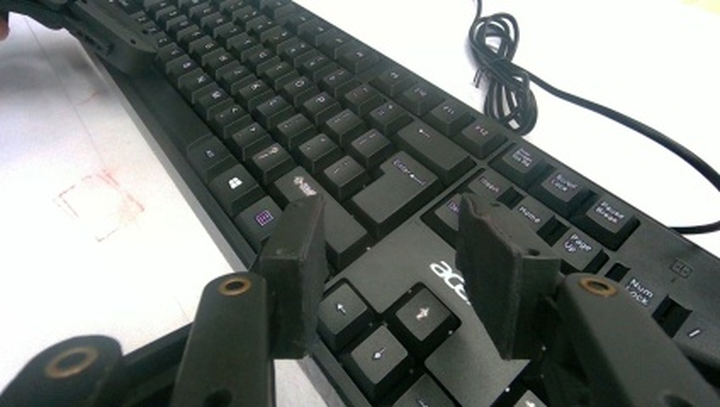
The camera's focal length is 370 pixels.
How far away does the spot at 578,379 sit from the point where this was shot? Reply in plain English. Close to 0.062 metres.
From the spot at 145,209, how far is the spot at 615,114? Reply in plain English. ~0.203 metres
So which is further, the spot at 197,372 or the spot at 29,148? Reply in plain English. That's the spot at 29,148.
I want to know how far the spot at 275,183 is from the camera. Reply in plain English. Depth: 0.154 metres.
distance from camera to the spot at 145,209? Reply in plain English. The spot at 145,209 sits about 0.174 metres away.
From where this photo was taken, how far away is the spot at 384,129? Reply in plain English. I'd estimate 0.170 metres.
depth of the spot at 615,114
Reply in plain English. Around 0.136 metres.
